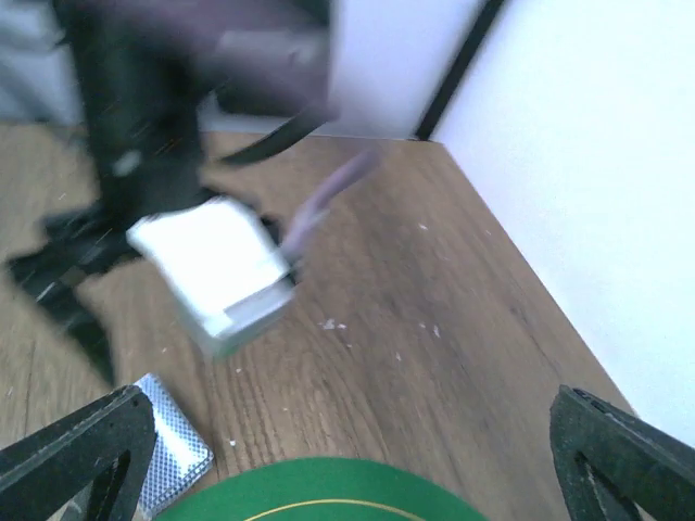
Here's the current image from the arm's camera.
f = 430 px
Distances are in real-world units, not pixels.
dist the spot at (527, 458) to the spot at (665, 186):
36 cm
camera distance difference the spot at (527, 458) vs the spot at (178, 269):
27 cm
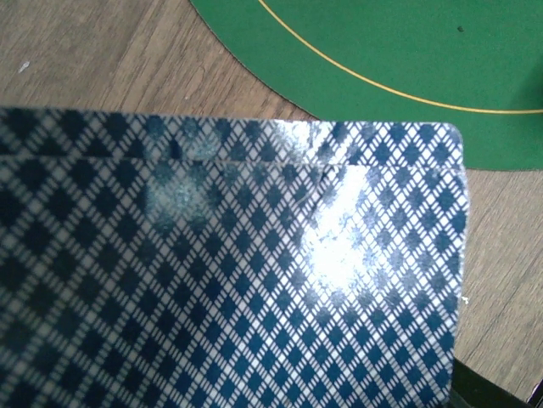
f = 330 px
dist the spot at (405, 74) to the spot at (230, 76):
11 cm
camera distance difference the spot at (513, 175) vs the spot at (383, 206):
16 cm
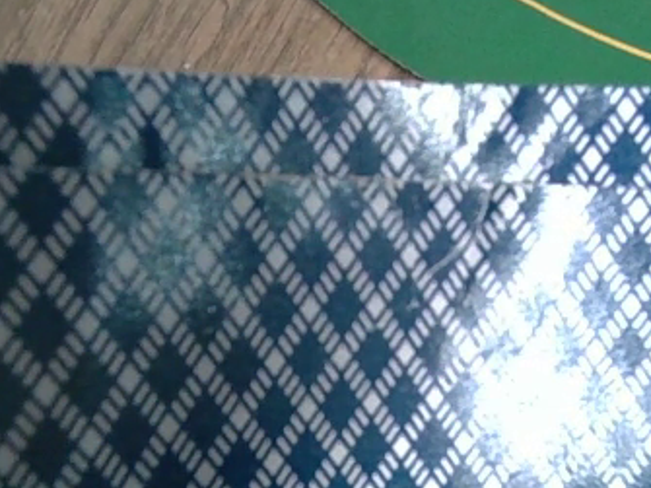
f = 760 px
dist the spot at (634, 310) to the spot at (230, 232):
3 cm
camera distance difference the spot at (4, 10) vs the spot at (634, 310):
20 cm
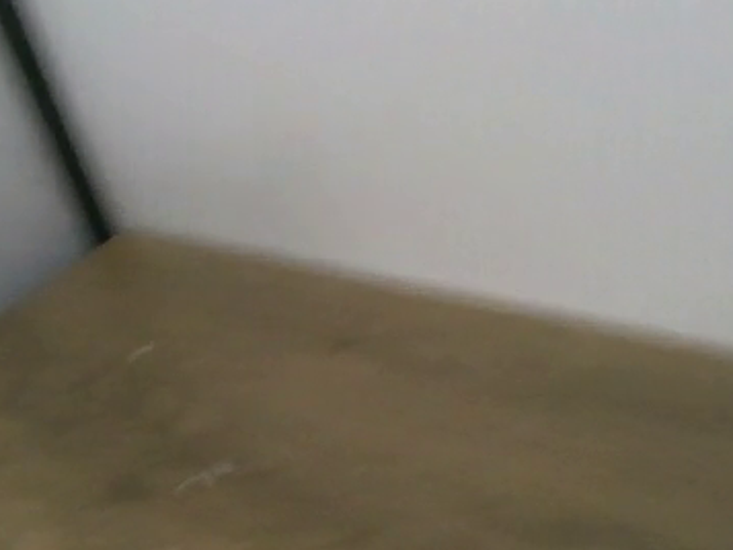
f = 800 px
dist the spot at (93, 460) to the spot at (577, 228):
38 cm
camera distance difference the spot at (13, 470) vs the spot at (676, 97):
9 cm
